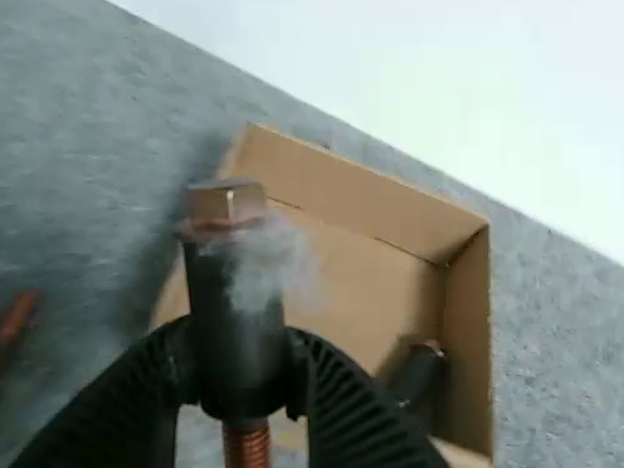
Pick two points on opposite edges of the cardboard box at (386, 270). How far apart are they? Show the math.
Real size ≈ 17.8 cm
Edge pixels: (240, 140), (490, 364)
Size in the image = √((490 - 240)² + (364 - 140)²) = 336 px
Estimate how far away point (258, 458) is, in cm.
12.0
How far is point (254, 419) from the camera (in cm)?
11.7
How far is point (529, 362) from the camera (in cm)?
34.9
